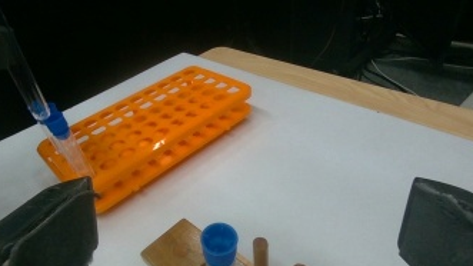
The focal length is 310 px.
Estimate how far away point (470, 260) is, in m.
0.065
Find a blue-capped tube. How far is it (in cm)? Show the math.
Location: (219, 235)
Edges: (206, 261), (235, 261)
Apparent span = 235 - 206 = 29 px
True span ≈ 1.3 cm
Depth = focal length * true span / apparent span = 310 * 1.3 / 29 = 13.9 cm
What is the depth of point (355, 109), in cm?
40.3
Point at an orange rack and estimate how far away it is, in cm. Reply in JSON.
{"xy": [136, 138], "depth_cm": 34.3}
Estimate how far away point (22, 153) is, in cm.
43.8
